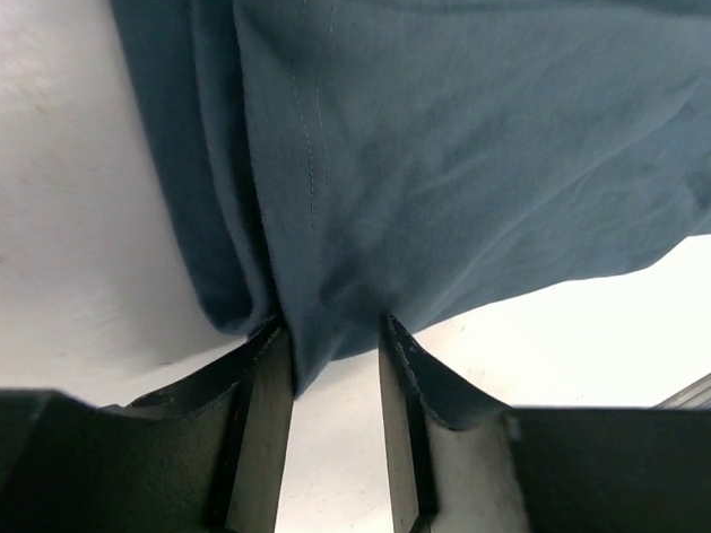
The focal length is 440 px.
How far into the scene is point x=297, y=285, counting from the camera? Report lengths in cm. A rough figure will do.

Approximately 14 centimetres

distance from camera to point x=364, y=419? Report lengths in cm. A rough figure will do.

Approximately 21 centimetres

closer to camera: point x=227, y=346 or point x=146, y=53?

Point x=146, y=53

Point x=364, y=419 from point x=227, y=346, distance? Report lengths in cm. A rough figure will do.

Approximately 9 centimetres

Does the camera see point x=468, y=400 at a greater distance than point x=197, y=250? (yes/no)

No

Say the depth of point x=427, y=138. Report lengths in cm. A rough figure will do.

Approximately 14 centimetres

